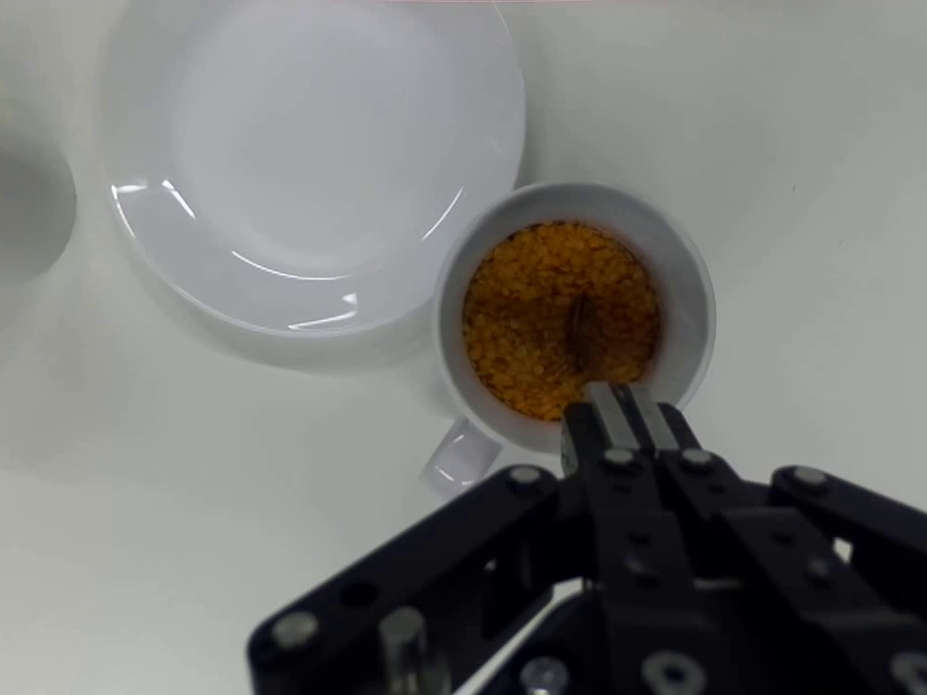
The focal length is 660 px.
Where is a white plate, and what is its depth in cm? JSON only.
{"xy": [314, 144], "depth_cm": 30.2}
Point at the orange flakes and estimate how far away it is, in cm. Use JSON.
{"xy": [538, 280], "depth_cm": 20.9}
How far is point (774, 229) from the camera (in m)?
0.298
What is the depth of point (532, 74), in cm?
30.0
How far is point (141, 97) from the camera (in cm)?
29.8
